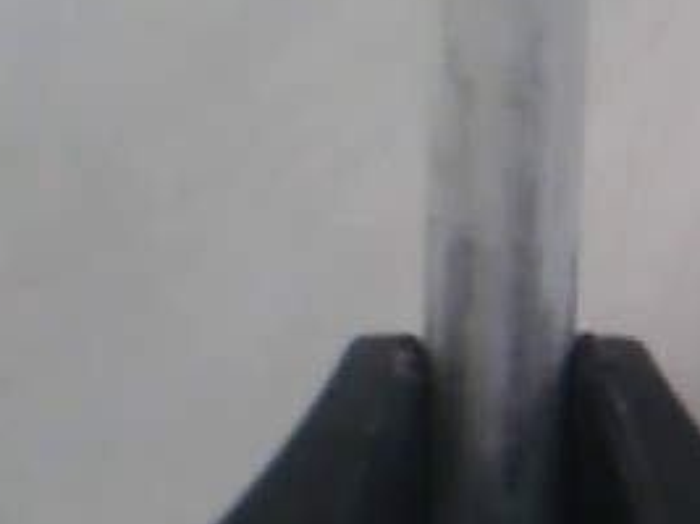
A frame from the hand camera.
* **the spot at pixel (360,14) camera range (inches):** 9.6
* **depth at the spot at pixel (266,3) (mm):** 246
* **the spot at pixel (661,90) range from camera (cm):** 24.0
